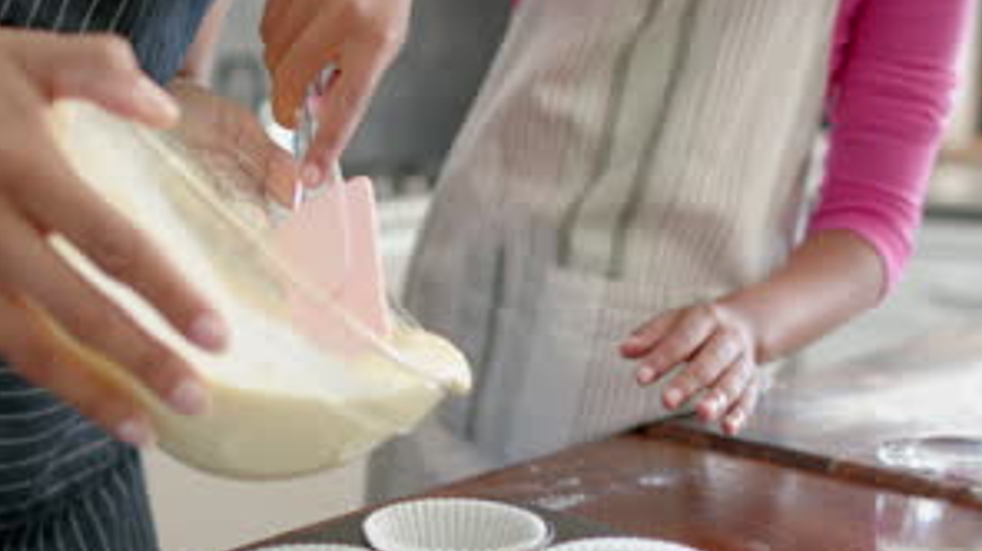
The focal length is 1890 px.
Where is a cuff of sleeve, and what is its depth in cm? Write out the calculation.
Location: (877, 240)
Opposite edges: (827, 214), (900, 267)
Span in pixels = √((900 - 827)² + (267 - 214)²) = 90 px
Real span ≈ 5.5 cm
Depth = focal length · real span / span in pixels = 1890 · 5.5 / 90 = 115.5 cm
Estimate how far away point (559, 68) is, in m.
1.09
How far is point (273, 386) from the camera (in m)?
0.60
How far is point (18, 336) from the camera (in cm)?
55.5
